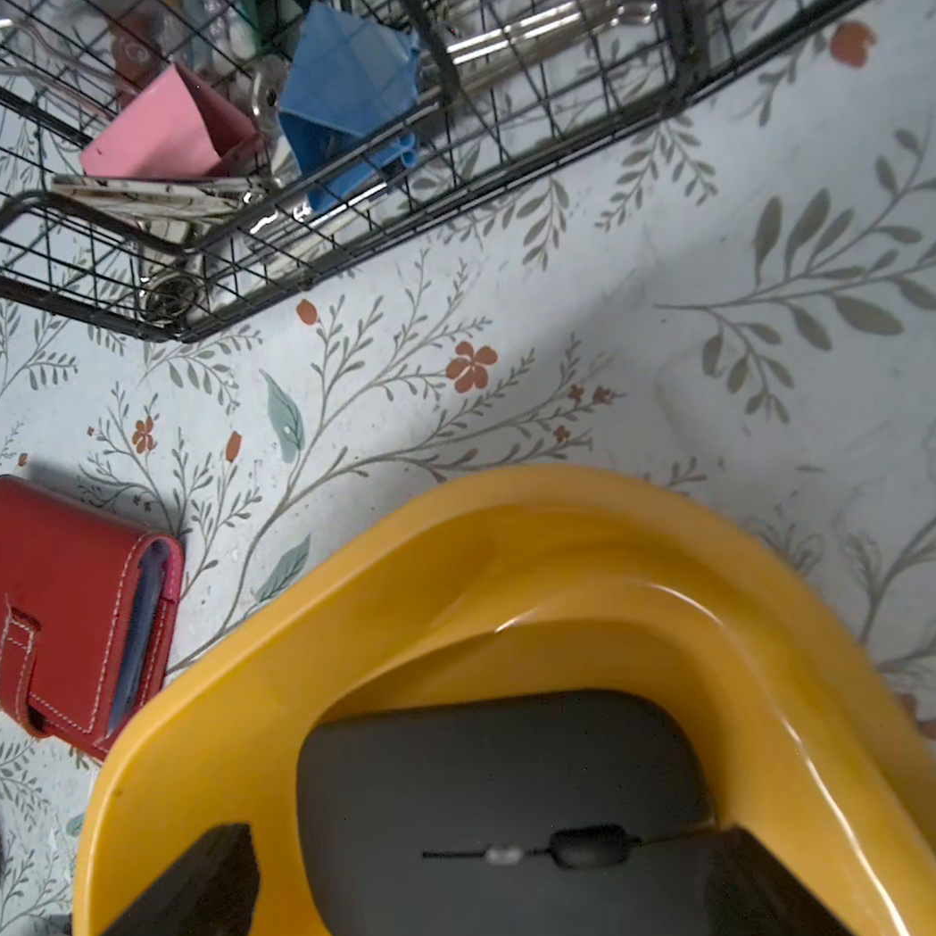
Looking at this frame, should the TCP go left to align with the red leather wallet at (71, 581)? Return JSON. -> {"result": true}
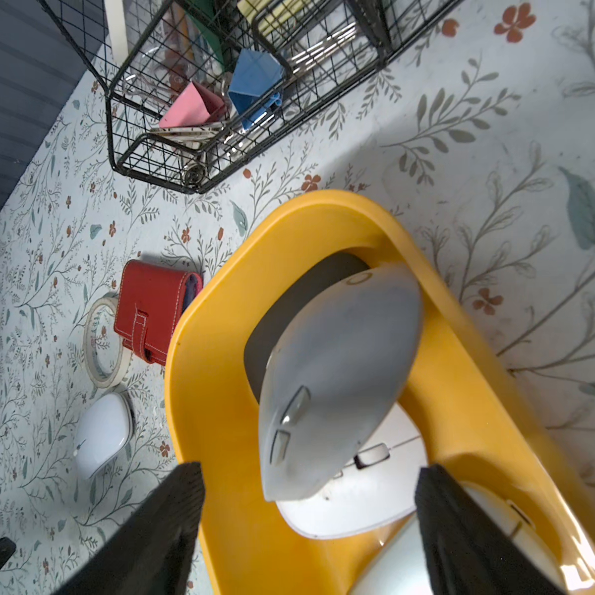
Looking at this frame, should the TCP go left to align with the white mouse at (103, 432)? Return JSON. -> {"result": true}
